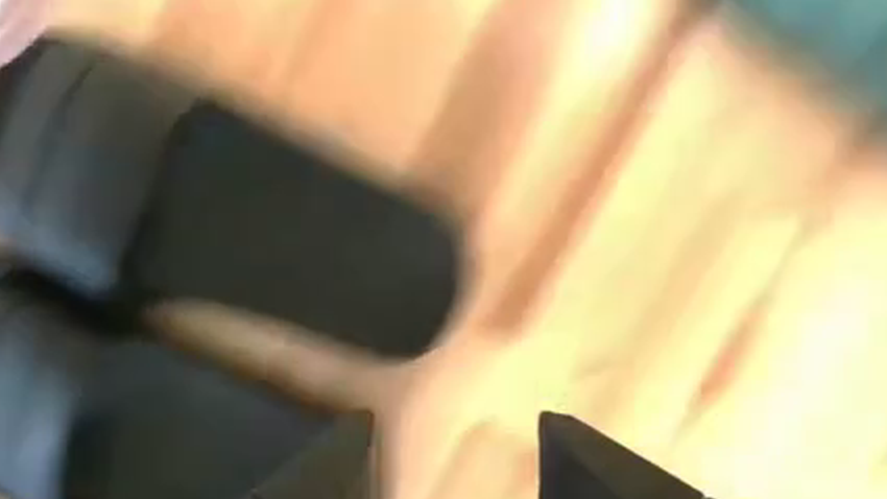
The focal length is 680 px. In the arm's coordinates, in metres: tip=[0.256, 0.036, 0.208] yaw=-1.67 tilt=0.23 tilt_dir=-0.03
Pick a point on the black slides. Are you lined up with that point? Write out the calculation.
Black slides: pixel (216, 259)
Spot straight below the gripper: (437, 315)
Offset right in the image ≈ -0.101 m
Offset up in the image ≈ 0.027 m
Image right, in the arm's axes = (cos(yaw), sin(yaw)) = (cos(-1.67), sin(-1.67)) = (-0.099, -0.995)
Image up, in the arm's axes = (-sin(yaw), cos(yaw)) = (0.995, -0.099)
Move = offset right × image right + offset up × image up = -0.101 × (-0.099, -0.995) + 0.027 × (0.995, -0.099) = (0.037, 0.098) m
Goal = tip + move = (0.256, 0.036) + (0.037, 0.098) = (0.293, 0.134) m
Length of the move = √(0.037² + 0.098²) = 0.105 m
Lined up (within 0.02 m)? 0.105 ≥ 0.02, so no
